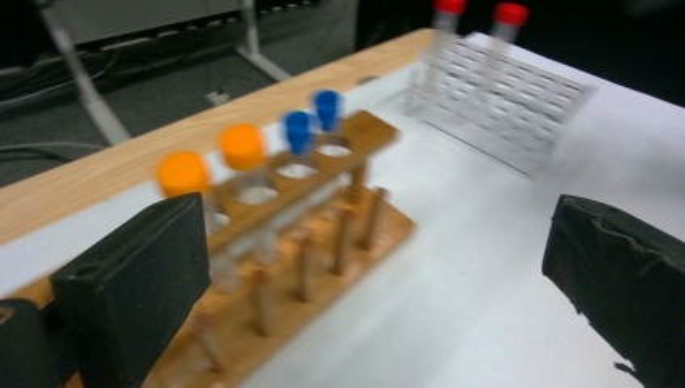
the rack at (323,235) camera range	0.260 metres
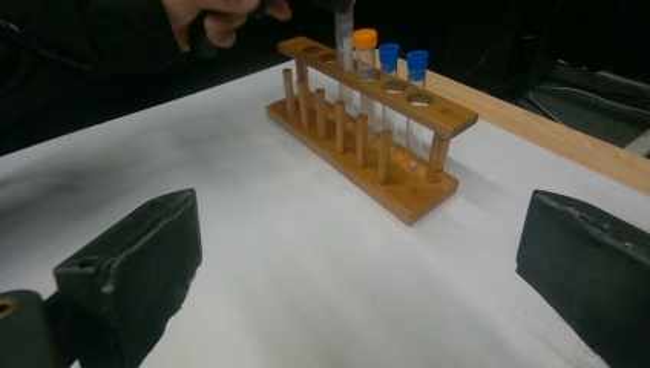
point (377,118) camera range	0.357 metres
